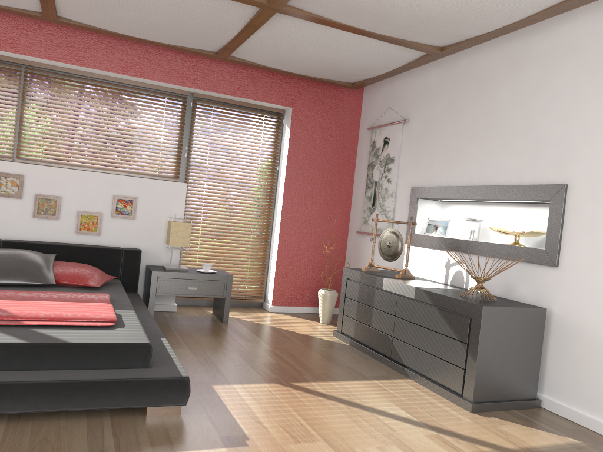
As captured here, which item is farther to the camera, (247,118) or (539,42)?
(247,118)

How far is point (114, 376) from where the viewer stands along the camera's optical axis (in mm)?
2382

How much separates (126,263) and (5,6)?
2.22 m

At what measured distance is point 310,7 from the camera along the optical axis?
343 cm

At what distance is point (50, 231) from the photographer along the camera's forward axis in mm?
4427

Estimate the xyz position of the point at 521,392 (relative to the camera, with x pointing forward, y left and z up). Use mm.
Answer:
(3123, -1315, -998)

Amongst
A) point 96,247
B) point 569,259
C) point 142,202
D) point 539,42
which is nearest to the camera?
point 569,259

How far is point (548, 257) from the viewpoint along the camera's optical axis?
3.24 m

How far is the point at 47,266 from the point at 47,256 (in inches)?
5.9

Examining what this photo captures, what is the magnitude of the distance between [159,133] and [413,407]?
345 centimetres

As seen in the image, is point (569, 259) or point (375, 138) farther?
point (375, 138)

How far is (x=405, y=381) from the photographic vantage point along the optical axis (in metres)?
3.43

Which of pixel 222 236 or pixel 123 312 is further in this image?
pixel 222 236

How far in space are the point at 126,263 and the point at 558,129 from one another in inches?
137

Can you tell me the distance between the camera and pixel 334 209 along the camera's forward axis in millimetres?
5588

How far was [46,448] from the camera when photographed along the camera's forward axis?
2029 mm

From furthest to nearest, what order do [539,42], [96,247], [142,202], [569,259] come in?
[142,202], [96,247], [539,42], [569,259]

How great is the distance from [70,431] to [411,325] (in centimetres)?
221

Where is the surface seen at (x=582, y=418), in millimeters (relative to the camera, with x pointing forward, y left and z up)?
(2935, -1577, -1084)

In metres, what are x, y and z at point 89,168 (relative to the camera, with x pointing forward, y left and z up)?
(4.80, 1.95, 0.53)

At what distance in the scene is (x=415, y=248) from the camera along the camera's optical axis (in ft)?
14.9

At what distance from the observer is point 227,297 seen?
4.61 meters

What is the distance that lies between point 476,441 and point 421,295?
1116mm
